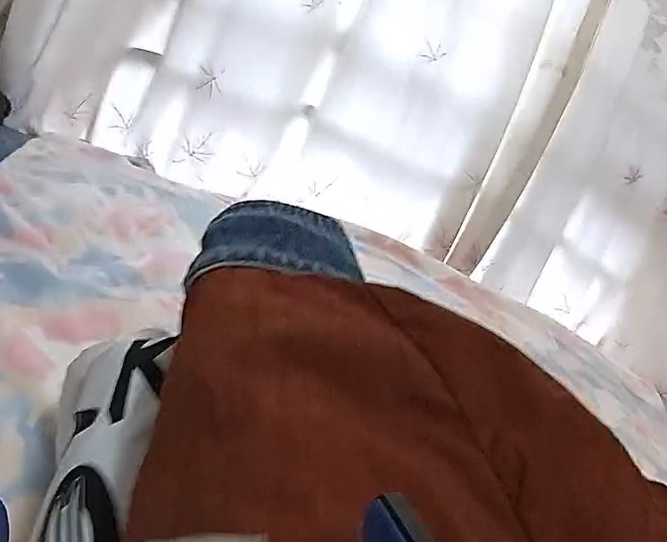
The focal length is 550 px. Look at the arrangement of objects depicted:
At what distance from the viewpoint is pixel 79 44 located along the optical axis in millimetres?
863

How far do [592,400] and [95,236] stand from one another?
2.815 ft

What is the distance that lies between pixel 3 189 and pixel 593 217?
1.165 metres

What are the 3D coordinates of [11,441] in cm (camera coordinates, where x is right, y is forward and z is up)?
(-24.1, 35.0, -12.7)

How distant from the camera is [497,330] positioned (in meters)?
0.957

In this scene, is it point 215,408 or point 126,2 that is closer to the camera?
point 215,408

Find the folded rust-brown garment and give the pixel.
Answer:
(323,466)

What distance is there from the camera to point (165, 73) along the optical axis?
978mm

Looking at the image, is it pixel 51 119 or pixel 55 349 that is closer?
pixel 55 349

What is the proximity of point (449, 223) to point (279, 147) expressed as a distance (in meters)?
0.387

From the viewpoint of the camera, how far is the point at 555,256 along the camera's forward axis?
1.221 meters

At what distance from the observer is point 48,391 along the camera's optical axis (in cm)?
40.9

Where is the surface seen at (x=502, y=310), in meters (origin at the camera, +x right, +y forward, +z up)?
(0.334, 1.045, -0.066)

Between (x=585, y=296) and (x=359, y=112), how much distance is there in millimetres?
705

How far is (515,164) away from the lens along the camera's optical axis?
1.094 metres

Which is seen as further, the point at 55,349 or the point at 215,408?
the point at 55,349

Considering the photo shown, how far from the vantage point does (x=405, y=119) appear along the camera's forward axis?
1.048 metres

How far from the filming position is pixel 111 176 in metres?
0.828
